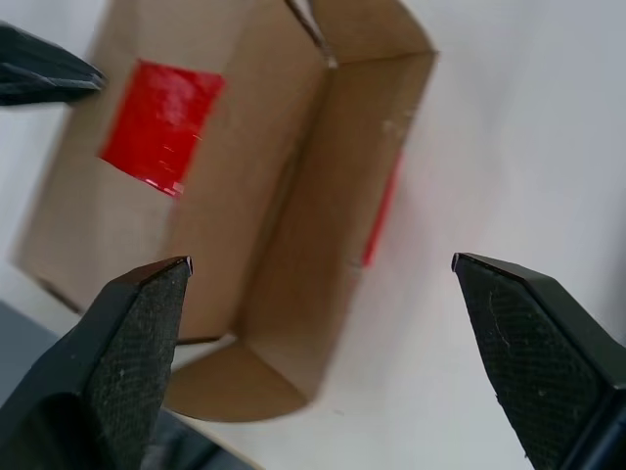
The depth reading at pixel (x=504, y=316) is 7.9cm.
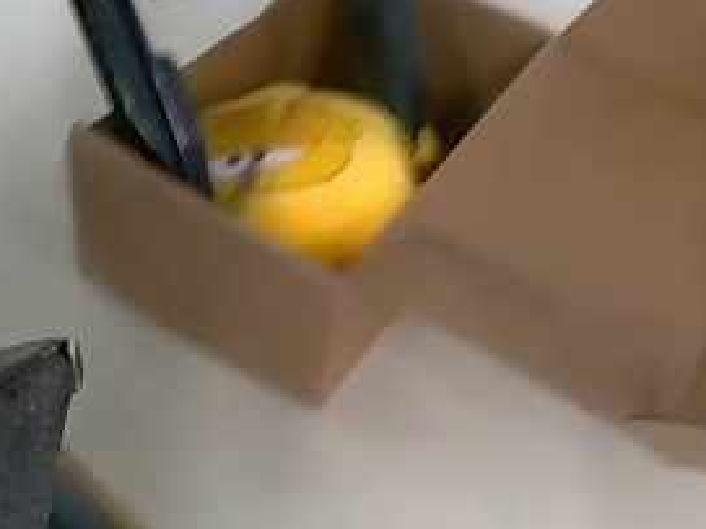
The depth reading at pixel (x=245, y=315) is 28.9cm.
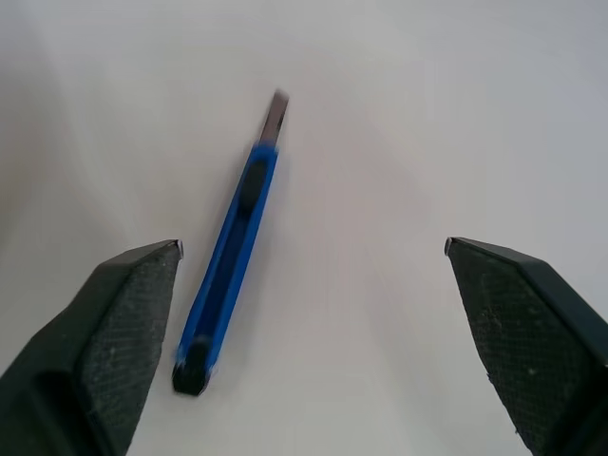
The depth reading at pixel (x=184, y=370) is 13.2cm.
